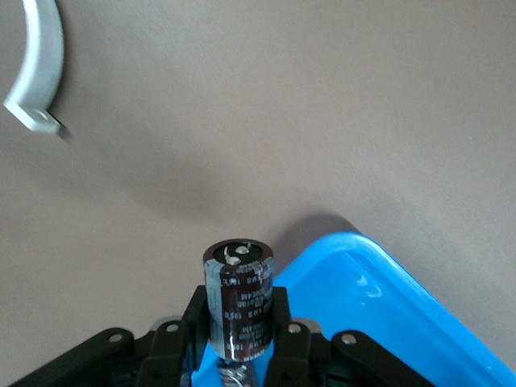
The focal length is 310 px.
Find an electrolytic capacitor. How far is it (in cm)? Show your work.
Position in the image: (239, 294)
Edge pixels: (237, 238), (244, 362)
Size in pixels = sqrt((244 - 237)**2 + (362 - 238)**2) = 124 px
Actual size ~ 5.3 cm
Distance from the camera = focal length * actual size / size in pixels = 310 * 5.3 / 124 = 13.2 cm
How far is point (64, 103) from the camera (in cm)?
24.0
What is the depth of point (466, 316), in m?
0.275
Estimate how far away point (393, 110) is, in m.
0.238
